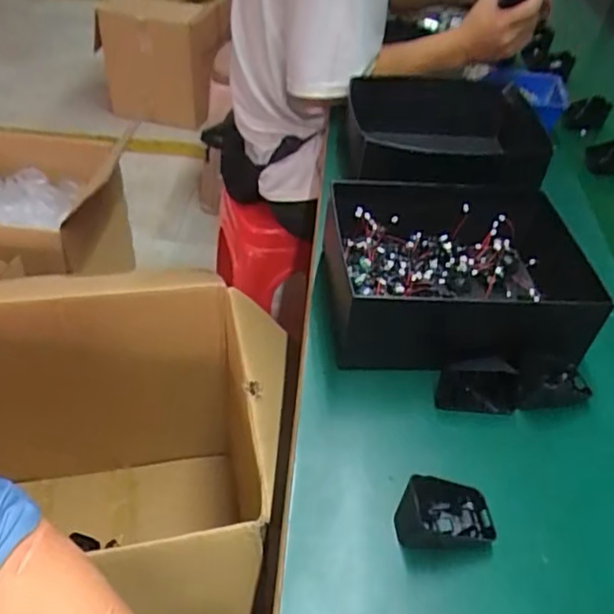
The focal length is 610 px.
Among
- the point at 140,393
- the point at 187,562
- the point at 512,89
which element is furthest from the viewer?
the point at 140,393

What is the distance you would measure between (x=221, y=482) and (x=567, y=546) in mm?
665

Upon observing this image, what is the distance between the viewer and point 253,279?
1.192 meters

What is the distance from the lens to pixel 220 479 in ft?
3.323

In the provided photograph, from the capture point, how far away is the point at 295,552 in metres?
0.434

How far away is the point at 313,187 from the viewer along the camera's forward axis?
1003 millimetres

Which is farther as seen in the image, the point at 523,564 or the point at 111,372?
the point at 111,372

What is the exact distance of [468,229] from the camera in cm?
63.4

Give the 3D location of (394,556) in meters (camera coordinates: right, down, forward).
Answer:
(0.064, 0.180, 0.440)

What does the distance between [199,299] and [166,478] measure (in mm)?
377

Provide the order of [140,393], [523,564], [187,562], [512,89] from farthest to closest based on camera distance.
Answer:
[140,393]
[512,89]
[187,562]
[523,564]

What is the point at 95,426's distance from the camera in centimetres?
93.2

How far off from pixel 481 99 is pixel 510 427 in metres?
0.467

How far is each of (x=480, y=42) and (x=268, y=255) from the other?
499 millimetres

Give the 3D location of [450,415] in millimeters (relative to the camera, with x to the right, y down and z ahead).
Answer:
(125, 94, 528)

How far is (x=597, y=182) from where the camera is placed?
0.782m

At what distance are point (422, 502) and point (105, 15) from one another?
1.609 m

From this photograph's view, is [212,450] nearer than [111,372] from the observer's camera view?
No

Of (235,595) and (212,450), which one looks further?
(212,450)

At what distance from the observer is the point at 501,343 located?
535 millimetres

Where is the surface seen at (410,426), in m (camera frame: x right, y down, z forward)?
(0.088, 0.101, 0.516)

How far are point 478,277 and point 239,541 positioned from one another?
0.353 m

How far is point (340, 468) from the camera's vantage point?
0.492m
